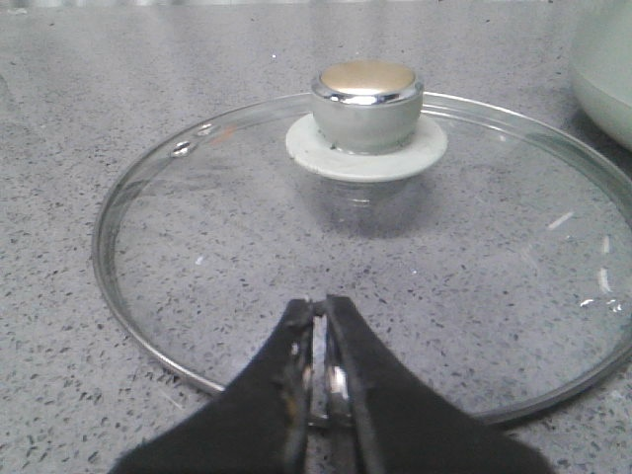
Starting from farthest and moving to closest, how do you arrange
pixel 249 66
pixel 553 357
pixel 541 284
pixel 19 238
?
pixel 249 66
pixel 19 238
pixel 541 284
pixel 553 357

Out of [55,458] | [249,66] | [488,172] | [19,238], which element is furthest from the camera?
[249,66]

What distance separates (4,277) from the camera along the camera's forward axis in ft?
0.663

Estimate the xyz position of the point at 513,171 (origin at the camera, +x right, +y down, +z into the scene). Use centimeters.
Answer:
(10.5, -2.5, 26.1)

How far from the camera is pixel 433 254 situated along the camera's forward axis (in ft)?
0.678

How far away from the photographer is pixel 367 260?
8.05 inches

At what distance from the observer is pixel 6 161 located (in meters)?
0.286

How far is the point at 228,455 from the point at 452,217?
191 millimetres

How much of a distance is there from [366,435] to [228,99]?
32.6 centimetres

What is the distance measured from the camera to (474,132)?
0.986 ft

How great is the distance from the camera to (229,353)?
167mm

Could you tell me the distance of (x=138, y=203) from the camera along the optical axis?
0.805 ft

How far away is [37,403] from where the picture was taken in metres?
0.153

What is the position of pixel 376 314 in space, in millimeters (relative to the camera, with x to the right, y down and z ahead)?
(22, 36, 180)

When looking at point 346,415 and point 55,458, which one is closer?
point 346,415

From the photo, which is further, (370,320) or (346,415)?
(370,320)

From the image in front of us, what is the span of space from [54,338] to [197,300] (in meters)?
0.050

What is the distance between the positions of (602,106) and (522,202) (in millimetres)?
72

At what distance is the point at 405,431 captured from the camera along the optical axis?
0.197 feet

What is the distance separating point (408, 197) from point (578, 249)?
7.7cm

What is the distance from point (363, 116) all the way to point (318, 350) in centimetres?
11.8

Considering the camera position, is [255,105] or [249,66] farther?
[249,66]

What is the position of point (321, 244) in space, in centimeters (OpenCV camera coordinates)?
(0.2, 1.2, 21.4)
